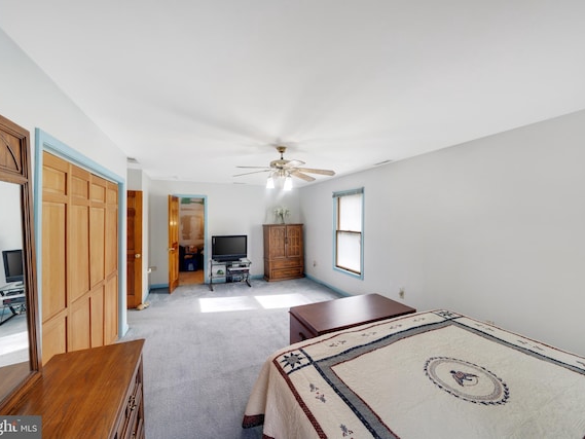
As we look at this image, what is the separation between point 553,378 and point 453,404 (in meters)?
0.68

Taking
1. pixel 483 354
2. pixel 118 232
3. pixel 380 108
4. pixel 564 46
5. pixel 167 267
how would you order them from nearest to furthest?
pixel 564 46 → pixel 483 354 → pixel 380 108 → pixel 118 232 → pixel 167 267

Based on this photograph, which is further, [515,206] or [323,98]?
[515,206]

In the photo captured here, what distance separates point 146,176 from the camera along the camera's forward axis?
4574 millimetres

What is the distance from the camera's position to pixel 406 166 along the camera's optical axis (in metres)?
3.42

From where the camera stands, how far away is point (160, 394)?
2.11 metres

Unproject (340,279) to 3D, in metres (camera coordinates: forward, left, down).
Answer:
(4.88, -1.01, 1.24)

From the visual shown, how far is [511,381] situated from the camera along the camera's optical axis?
125 centimetres

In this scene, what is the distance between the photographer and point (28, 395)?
1040 millimetres

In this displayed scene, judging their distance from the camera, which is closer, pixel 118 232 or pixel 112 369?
pixel 112 369

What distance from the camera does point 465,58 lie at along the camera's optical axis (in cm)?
125

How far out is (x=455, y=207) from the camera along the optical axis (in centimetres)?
277

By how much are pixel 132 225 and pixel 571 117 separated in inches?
216

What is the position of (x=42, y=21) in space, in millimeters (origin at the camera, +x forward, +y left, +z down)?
(1059, 1081, -861)

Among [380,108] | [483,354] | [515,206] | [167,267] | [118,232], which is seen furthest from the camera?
[167,267]

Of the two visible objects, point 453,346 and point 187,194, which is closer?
point 453,346

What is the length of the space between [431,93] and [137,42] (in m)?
1.77

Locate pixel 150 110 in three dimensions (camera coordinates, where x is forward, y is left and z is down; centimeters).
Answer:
(191, 112, -87)

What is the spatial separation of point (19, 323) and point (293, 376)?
4.35 feet

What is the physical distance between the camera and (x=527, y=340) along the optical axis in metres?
1.66

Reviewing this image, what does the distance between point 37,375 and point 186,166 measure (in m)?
3.21

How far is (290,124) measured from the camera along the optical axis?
2.14m

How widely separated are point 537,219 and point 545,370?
1.39m
